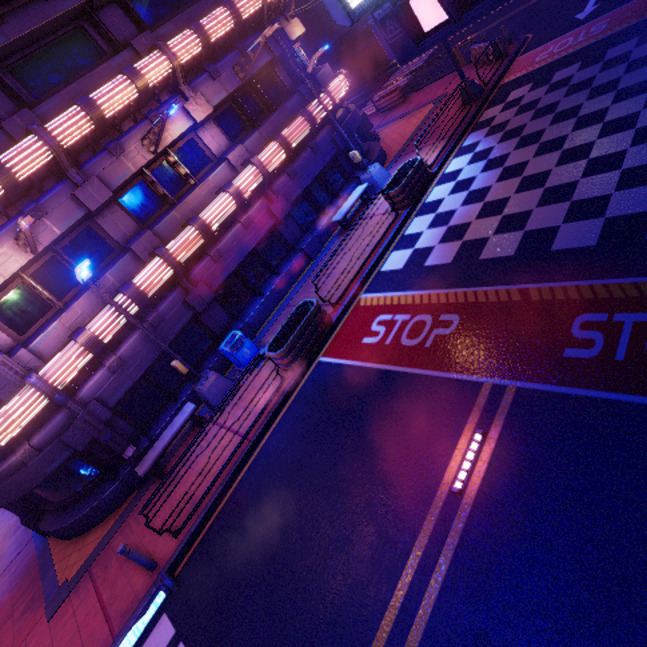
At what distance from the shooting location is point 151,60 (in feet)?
42.4

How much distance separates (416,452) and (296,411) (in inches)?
163

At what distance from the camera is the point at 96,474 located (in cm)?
1401

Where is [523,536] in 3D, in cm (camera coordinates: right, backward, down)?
(284, -650, 301)

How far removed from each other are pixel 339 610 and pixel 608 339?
6470 mm

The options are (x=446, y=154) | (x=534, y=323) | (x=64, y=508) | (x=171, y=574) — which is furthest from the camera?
(x=446, y=154)

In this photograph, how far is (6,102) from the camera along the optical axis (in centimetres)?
1166

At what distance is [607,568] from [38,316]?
1437 centimetres

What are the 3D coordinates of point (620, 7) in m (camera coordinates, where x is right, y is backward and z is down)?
(12.34, -16.94, -13.17)

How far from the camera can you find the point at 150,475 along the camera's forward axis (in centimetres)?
1392

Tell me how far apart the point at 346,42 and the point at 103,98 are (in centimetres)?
4260

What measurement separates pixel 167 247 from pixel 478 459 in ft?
35.9

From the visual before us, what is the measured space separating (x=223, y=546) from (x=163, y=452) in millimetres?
5217

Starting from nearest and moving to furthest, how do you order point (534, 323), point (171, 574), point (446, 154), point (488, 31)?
point (534, 323)
point (171, 574)
point (446, 154)
point (488, 31)

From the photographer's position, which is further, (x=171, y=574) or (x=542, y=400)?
(x=171, y=574)

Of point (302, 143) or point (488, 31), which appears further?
point (488, 31)

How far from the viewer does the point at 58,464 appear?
500 inches

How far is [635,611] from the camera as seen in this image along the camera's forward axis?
209 inches

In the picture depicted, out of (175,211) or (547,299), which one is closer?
(547,299)

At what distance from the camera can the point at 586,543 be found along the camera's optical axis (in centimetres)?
599

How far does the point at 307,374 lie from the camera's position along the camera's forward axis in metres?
12.8

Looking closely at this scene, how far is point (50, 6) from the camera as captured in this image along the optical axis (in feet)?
38.9

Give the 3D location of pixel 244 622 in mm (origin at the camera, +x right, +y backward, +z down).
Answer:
(-1484, -8435, 5490)
